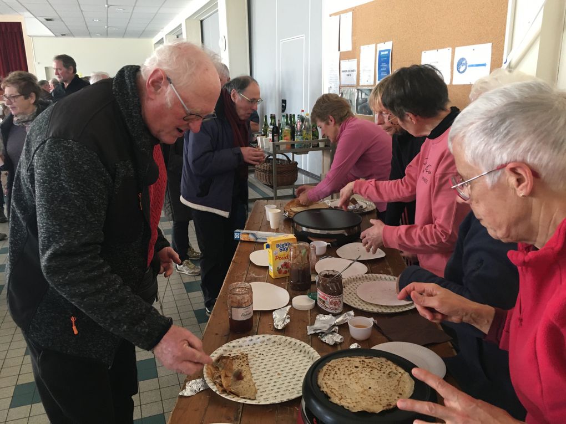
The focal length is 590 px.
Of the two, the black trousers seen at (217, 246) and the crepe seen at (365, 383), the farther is the black trousers.
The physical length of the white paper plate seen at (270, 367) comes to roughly 0.34 m.
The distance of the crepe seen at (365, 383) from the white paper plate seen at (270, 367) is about 0.32 m.
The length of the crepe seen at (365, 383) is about 0.24 m.
